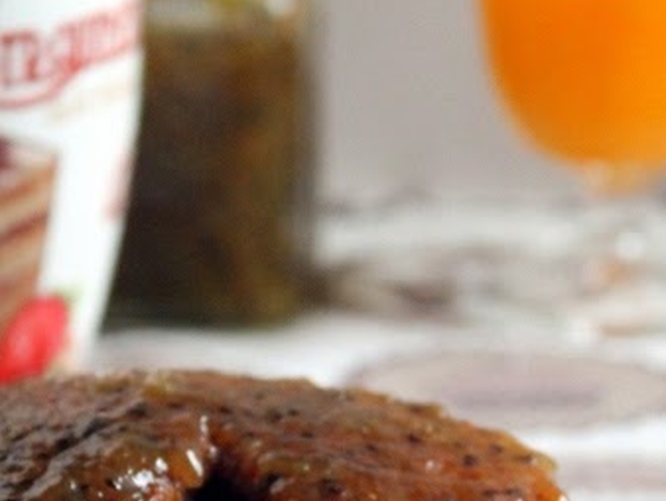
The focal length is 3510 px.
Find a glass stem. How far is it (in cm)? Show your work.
Pixel: (615, 223)
Edges: (607, 290), (621, 162)
Apparent size = √((621 - 607)² + (290 - 162)²) = 129 px
True size ≈ 3.0 cm
Depth = focal length · true size / apparent size = 3510 · 3.0 / 129 = 81.6 cm
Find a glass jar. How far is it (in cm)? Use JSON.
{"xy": [223, 99], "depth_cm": 72.7}
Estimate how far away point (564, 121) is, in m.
0.778
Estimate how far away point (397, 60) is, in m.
0.891
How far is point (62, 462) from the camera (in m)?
0.497
